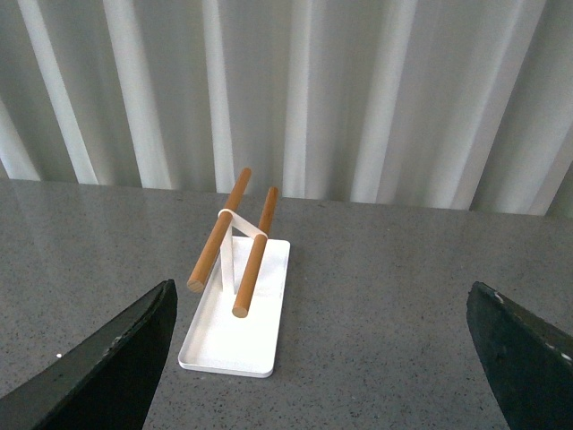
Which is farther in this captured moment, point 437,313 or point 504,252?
point 504,252

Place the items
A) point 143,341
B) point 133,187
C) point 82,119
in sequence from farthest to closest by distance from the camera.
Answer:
point 133,187 → point 82,119 → point 143,341

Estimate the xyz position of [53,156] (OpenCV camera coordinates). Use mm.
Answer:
(-502, -138, 764)

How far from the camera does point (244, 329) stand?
0.437 metres

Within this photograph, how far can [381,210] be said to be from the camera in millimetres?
711

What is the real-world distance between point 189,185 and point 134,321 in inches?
27.78

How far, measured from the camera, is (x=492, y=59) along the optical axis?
0.562 meters

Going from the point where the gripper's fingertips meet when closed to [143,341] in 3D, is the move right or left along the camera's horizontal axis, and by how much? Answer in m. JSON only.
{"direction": "left", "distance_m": 0.041}

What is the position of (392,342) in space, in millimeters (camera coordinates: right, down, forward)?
(130, 148, 432)

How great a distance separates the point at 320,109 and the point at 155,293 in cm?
58.1

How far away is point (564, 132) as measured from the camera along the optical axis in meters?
0.600

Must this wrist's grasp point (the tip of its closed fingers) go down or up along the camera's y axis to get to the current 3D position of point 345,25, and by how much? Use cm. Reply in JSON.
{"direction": "up", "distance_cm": 32.5}

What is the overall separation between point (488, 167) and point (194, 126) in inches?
22.83

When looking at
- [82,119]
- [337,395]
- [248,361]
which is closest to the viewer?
[337,395]

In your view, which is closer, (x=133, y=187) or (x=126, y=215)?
(x=126, y=215)

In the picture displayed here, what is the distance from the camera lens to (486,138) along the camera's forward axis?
636 millimetres

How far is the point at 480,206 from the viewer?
74.5 centimetres

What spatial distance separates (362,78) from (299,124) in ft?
0.433

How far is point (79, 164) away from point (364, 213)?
1.929 feet

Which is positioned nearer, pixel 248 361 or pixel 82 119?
pixel 248 361

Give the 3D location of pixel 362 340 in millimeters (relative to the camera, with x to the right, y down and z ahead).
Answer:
(93, 146, 433)

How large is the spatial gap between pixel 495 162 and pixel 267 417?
2.065 feet

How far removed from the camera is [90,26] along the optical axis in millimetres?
603

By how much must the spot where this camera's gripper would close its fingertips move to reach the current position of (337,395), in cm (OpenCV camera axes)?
(4.5, 16.1, 26.8)

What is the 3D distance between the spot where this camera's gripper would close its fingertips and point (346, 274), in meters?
0.446

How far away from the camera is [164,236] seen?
597 mm

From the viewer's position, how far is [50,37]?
58.1 cm
